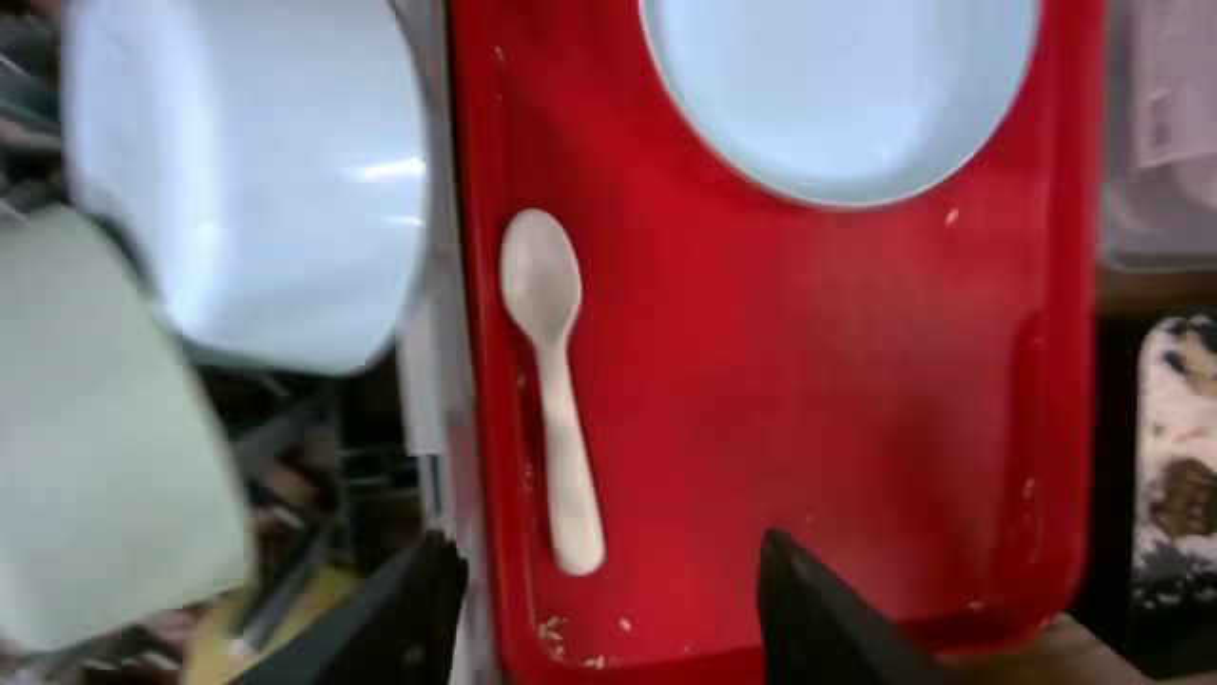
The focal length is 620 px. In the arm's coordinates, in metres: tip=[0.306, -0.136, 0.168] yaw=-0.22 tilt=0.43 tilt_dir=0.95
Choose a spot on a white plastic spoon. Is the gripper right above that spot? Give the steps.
White plastic spoon: pixel (558, 411)
Where the gripper would land: (538, 398)
Error right in the image ~ 0.008 m
Error up in the image ~ -0.005 m
Image right, in the arm's axes = (cos(yaw), sin(yaw)) = (cos(-0.22), sin(-0.22)) = (0.976, -0.218)
Image up, in the arm's axes = (-sin(yaw), cos(yaw)) = (0.218, 0.976)
Move = error right * image right + error up * image up = 0.008 * (0.976, -0.218) + (-0.005) * (0.218, 0.976) = (0.007, -0.007) m
Goal = tip + move = (0.306, -0.136) + (0.007, -0.007) = (0.313, -0.143) m
Length of the move = sqrt(0.007**2 + (-0.007)**2) = 0.010 m
Lined up (within 0.02 m)? 0.010 < 0.02, so yes
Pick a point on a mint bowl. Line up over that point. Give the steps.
Mint bowl: pixel (105, 438)
Where the gripper would land: (538, 398)
Error right in the image ~ -0.103 m
Error up in the image ~ 0.009 m (measured in the arm's xy plane; from this camera angle, the point appears below the landing spot)
Image right, in the arm's axes = (cos(yaw), sin(yaw)) = (cos(-0.22), sin(-0.22)) = (0.976, -0.218)
Image up, in the arm's axes = (-sin(yaw), cos(yaw)) = (0.218, 0.976)
Move = error right * image right + error up * image up = -0.103 * (0.976, -0.218) + 0.009 * (0.218, 0.976) = (-0.099, 0.031) m
Goal = tip + move = (0.306, -0.136) + (-0.099, 0.031) = (0.207, -0.105) m
Length of the move = sqrt((-0.099)**2 + 0.031**2) = 0.104 m
Lined up to begin with (within 0.02 m)? 0.104 >= 0.02, so no
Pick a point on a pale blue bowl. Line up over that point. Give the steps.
Pale blue bowl: pixel (259, 172)
Where the gripper would land: (538, 398)
Error right in the image ~ -0.065 m
Error up in the image ~ 0.067 m
Image right, in the arm's axes = (cos(yaw), sin(yaw)) = (cos(-0.22), sin(-0.22)) = (0.976, -0.218)
Image up, in the arm's axes = (-sin(yaw), cos(yaw)) = (0.218, 0.976)
Move = error right * image right + error up * image up = -0.065 * (0.976, -0.218) + 0.067 * (0.218, 0.976) = (-0.049, 0.080) m
Goal = tip + move = (0.306, -0.136) + (-0.049, 0.080) = (0.257, -0.056) m
Length of the move = sqrt((-0.049)**2 + 0.080**2) = 0.094 m
Lined up to begin with (within 0.02 m)? 0.094 >= 0.02, so no
